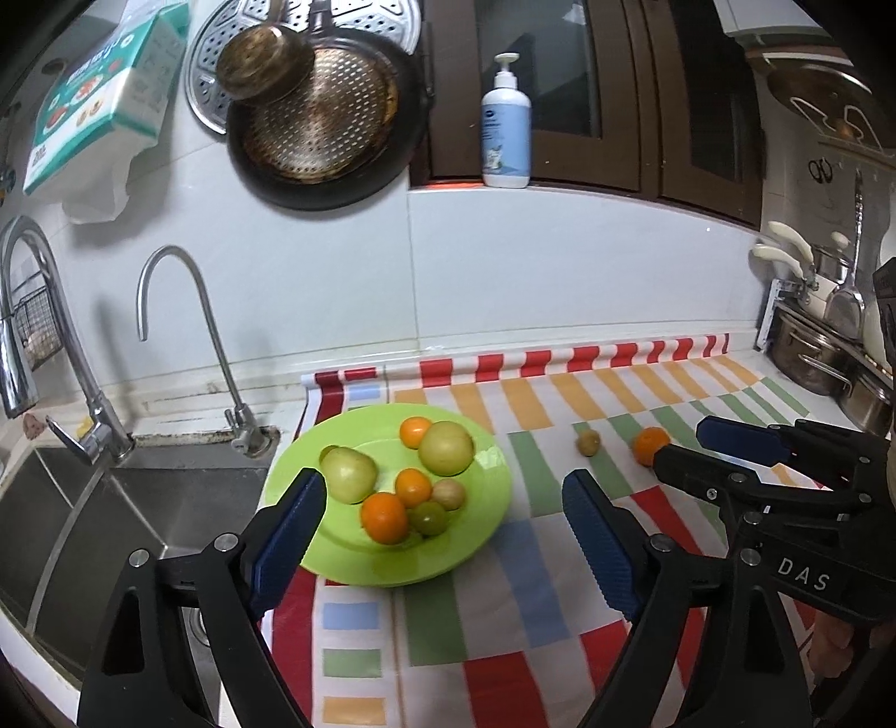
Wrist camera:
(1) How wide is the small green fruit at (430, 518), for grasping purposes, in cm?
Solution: 2.9
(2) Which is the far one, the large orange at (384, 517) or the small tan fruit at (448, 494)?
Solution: small tan fruit
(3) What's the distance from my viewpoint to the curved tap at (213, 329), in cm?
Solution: 29.4
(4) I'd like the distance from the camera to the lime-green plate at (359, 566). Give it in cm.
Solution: 21.5
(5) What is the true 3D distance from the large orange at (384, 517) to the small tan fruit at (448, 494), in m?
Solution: 0.058
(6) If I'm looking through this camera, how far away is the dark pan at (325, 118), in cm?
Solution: 25.0
